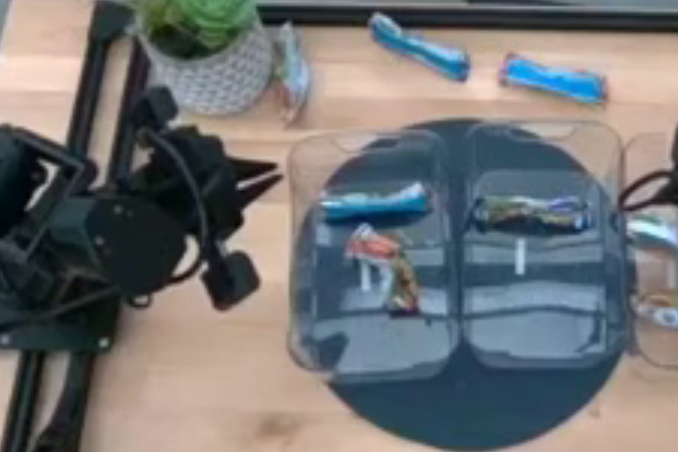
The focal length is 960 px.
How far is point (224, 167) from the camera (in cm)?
70.3
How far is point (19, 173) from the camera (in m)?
0.643
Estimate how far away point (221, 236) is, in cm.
75.7
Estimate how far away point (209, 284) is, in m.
0.751
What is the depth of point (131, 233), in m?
0.624
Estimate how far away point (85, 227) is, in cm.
60.4
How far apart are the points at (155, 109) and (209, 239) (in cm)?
10.9
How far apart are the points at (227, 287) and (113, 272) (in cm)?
12.8
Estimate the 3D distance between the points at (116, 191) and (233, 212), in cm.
9.2
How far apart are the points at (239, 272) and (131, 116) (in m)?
0.159
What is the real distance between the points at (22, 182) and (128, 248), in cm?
9.4
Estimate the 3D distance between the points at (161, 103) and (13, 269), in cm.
27.3
